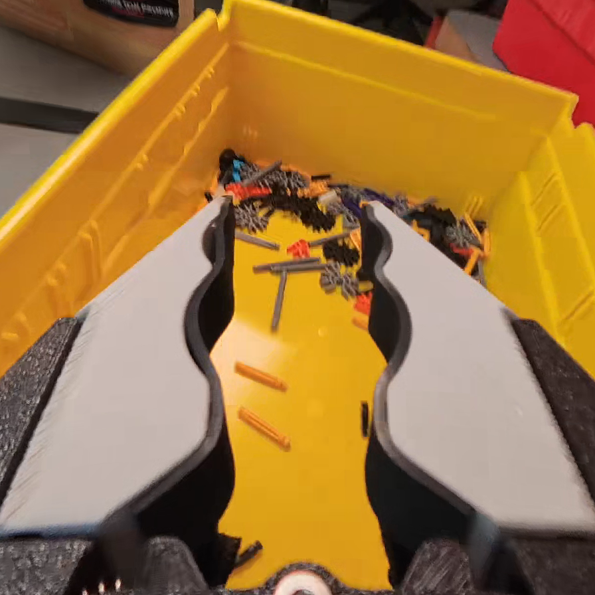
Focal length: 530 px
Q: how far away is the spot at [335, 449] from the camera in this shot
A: 23.6 cm.
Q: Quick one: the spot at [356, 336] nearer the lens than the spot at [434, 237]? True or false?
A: True.
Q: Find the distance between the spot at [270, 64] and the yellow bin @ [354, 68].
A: 5.1 cm.
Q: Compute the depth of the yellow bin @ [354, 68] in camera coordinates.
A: 30.8 cm.
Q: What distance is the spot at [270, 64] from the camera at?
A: 31.3 cm.
